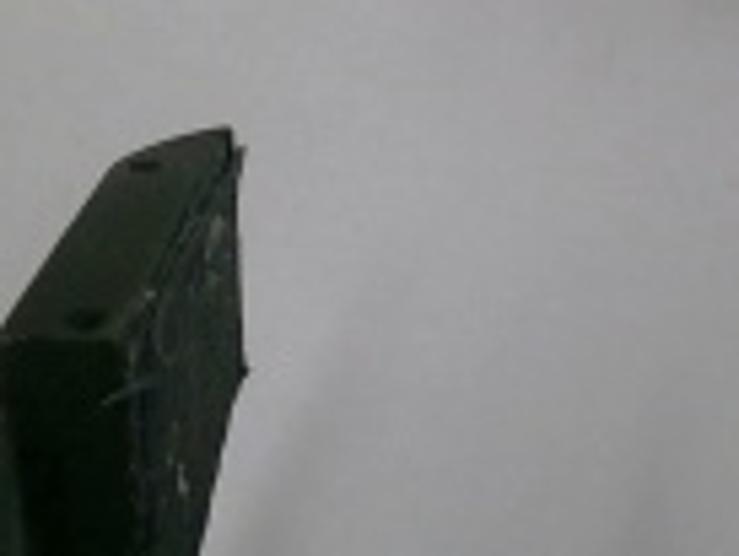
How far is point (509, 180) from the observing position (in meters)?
0.23

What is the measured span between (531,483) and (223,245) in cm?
11.2

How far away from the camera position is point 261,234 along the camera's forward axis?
20.5 cm

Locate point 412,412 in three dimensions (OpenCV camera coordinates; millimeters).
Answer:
(7, 22, 198)

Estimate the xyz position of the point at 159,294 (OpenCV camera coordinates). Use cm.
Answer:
(-1.4, 0.1, 8.0)

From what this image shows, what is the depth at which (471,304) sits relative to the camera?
211 mm

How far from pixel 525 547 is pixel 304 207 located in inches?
2.73

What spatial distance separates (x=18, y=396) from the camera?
7.4 cm

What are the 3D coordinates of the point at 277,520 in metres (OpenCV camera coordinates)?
(-0.014, 0.037, 0.183)

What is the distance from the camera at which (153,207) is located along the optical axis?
0.301 feet

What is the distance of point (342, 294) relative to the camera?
20.4 cm

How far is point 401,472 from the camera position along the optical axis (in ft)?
0.63

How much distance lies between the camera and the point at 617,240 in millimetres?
227

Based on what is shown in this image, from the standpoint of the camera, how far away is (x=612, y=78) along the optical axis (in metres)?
0.25
